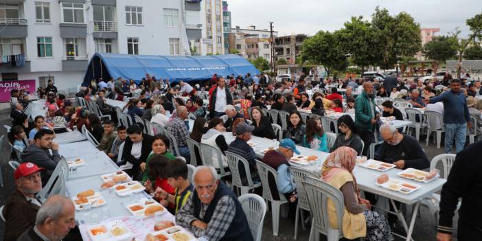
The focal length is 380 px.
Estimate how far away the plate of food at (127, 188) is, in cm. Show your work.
Edges: (115, 191), (142, 185)
Real span ≈ 34.3 cm
Span in the image = √((142 - 115)² + (191 - 185)²) = 28 px
Distance from the camera = focal length × real span / span in the image = 380 × 34.3 / 28 = 465.5 cm
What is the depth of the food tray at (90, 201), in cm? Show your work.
Edges: (74, 204), (104, 198)
Real span ≈ 33.3 cm
Span in the image = √((104 - 74)² + (204 - 198)²) = 31 px
Distance from the camera = focal length × real span / span in the image = 380 × 33.3 / 31 = 408.2 cm
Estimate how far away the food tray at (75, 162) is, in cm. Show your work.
Edges: (67, 164), (84, 160)
Real span ≈ 26.0 cm
Span in the image = √((84 - 67)² + (164 - 160)²) = 17 px
Distance from the camera = focal length × real span / span in the image = 380 × 26.0 / 17 = 581.2 cm
